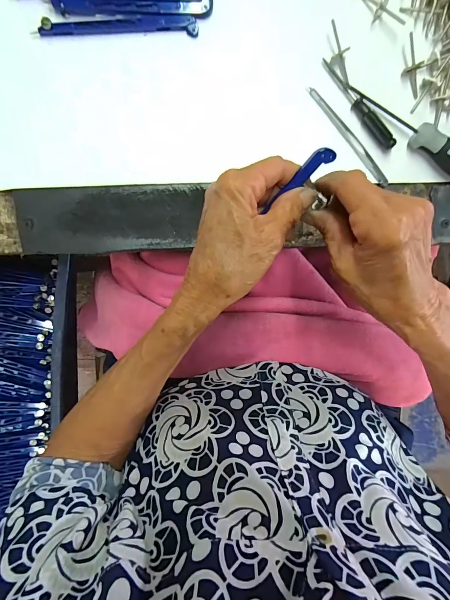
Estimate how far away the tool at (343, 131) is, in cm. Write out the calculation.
Opposite edges: (311, 87), (388, 186)
Physical size parallel to the image plane ≈ 10.8 cm
Size in the image = √((388 − 311)² + (186 − 87)²) = 125 px
Focal length ≈ 320 px
Distance from the camera = focal length × physical size / size in the image = 320 × 10.8 / 125 = 27.6 cm
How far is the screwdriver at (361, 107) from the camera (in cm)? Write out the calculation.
Opposite edges: (323, 59), (391, 149)
Physical size parallel to the image plane ≈ 9.5 cm
Size in the image = √((391 − 323)² + (149 − 59)²) = 113 px
Distance from the camera = focal length × physical size / size in the image = 320 × 9.5 / 113 = 26.9 cm
